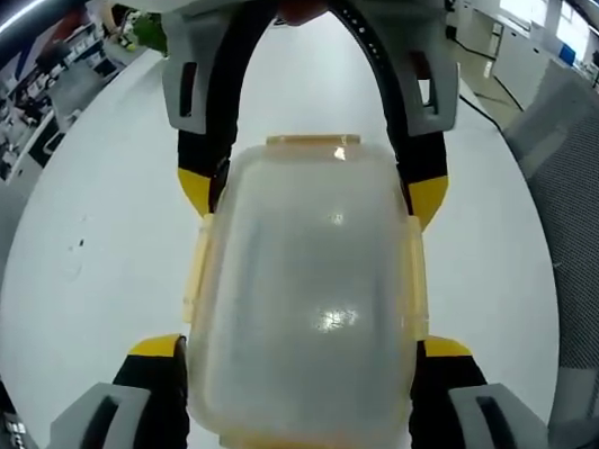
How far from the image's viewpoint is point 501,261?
15.7 cm

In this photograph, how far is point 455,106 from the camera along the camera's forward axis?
0.07m

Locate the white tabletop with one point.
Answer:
(92,258)

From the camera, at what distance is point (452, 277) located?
16.1 cm

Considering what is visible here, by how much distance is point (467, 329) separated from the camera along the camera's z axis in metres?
0.14

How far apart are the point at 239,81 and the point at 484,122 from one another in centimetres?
33.3

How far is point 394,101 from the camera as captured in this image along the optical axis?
3.11 inches

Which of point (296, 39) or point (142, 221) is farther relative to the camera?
point (296, 39)

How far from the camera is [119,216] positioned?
0.25m

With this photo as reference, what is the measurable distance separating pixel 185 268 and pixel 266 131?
0.586 ft

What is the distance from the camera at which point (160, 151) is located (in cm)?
29.3

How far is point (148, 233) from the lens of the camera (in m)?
0.23

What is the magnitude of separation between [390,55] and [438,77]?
2.0 centimetres

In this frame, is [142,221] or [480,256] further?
[142,221]

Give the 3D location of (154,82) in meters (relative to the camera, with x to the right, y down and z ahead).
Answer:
(-0.388, -0.374, 0.464)

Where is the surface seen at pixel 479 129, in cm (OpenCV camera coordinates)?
(23.7, -12.7, 23.3)

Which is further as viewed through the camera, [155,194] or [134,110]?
[134,110]

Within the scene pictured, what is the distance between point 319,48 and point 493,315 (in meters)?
0.51
